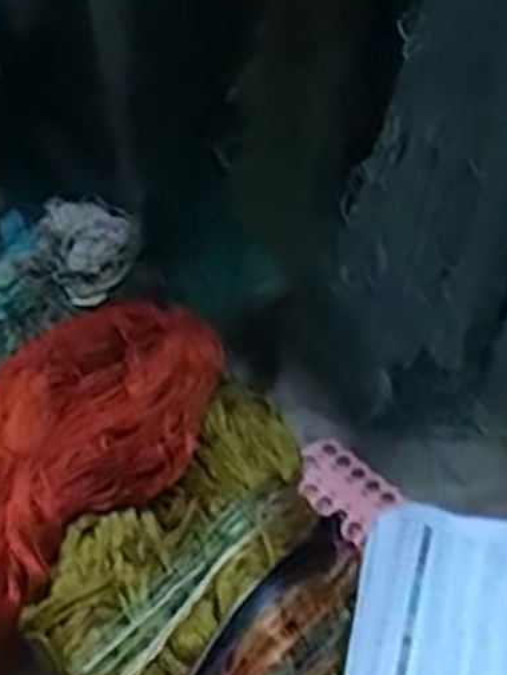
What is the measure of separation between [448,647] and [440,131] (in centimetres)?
36.1

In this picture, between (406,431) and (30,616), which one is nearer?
(30,616)

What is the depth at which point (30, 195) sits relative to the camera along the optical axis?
2.810 feet

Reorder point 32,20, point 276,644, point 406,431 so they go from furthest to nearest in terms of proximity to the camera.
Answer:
point 406,431
point 32,20
point 276,644

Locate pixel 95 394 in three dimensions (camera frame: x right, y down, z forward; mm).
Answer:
(-123, 44, 785)

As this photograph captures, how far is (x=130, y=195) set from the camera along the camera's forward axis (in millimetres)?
850

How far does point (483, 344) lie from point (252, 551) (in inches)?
10.40

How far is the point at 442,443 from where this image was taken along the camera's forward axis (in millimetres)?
839

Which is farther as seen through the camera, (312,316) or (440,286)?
(312,316)

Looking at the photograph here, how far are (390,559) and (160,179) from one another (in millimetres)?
357

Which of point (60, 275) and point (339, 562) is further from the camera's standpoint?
point (60, 275)

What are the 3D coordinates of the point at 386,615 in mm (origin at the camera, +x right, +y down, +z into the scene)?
(94, 198, 717)

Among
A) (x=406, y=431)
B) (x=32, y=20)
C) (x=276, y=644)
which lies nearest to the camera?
(x=276, y=644)

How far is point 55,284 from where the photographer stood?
2.759 feet

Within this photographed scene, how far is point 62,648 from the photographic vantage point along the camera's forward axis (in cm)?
66.7

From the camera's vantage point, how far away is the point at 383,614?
2.354 ft

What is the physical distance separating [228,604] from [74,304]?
0.294 metres

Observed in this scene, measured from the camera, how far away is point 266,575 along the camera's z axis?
2.238 feet

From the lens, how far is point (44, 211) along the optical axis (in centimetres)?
85.3

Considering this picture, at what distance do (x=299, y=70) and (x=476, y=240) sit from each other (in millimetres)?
155

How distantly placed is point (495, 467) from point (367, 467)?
109mm

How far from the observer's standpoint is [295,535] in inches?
28.46

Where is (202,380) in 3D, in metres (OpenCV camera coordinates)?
(-0.040, 0.034, 0.777)
